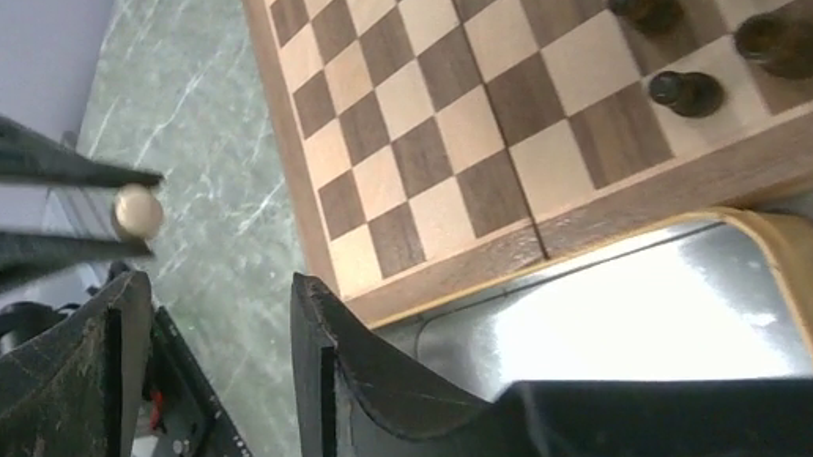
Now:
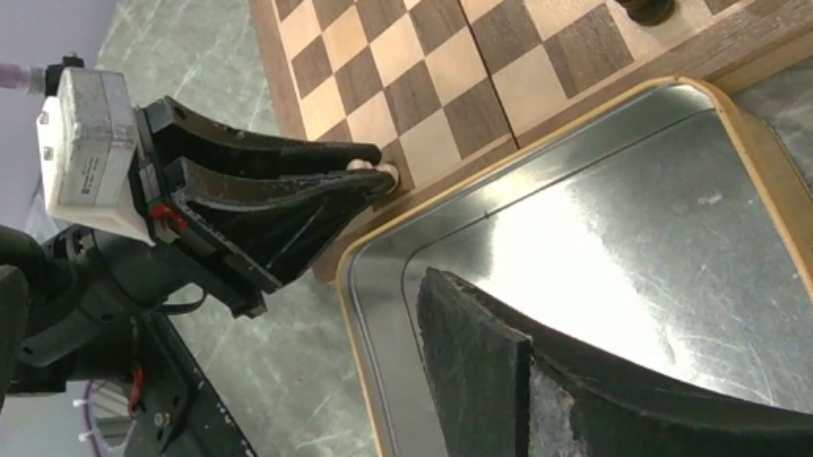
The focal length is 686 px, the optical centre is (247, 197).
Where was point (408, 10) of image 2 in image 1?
[417, 55]
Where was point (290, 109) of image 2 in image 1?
[293, 148]
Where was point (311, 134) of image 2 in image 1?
[315, 181]
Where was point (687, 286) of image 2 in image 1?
hidden
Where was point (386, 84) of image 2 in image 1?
[394, 137]
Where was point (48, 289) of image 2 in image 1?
hidden
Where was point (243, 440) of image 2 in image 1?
out of view
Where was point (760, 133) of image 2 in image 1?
out of view
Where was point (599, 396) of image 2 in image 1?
on the gripper
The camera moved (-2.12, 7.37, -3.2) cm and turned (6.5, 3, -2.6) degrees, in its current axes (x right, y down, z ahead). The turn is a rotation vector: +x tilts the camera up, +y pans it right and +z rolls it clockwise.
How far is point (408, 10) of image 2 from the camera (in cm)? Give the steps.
Match in image 1: (417, 55)
Lens distortion: small
Without the rotation = (417, 55) rotated by (-6.5, -3, 2.6) degrees = (381, 143)
Disparity in y = 143 - 10 = 133 px
Pixels from centre = 143 - 197 = -54 px
Depth = (focal length × move down - pixels from centre × move ahead) / disparity = (686 × 7.37 - (-54) × (-3.2)) / 133 = (5055.82 - 172.8) / 133 = 4883.02 / 133 = 36.7 cm
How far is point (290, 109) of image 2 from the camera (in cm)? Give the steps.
Match in image 1: (293, 148)
Lens distortion: small
Without the rotation = (293, 148) rotated by (-6.5, -3, 2.6) degrees = (257, 227)
Disparity in y = 227 - 109 = 118 px
Pixels from centre = 227 - 197 = 30 px
Depth = (focal length × move down - pixels from centre × move ahead) / disparity = (686 × 7.37 - 30 × (-3.2)) / 118 = (5055.82 - (-96)) / 118 = 5151.82 / 118 = 43.7 cm
